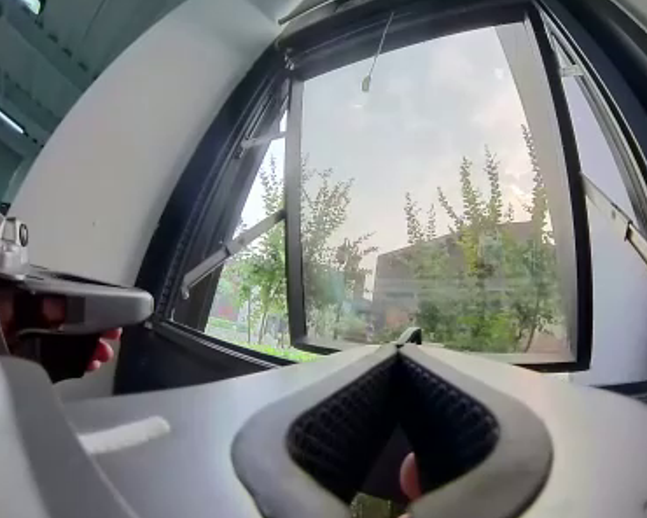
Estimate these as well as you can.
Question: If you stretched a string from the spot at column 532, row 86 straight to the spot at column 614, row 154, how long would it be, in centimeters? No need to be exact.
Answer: 27 centimeters.

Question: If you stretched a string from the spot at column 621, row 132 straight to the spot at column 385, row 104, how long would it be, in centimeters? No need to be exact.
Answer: 52 centimeters.

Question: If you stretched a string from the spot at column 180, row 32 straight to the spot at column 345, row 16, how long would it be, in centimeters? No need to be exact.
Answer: 39 centimeters.

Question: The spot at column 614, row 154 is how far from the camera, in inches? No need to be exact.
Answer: 8 inches.

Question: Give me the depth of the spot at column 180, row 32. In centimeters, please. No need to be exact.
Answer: 44 centimeters.

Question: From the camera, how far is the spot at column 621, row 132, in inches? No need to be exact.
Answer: 5 inches.

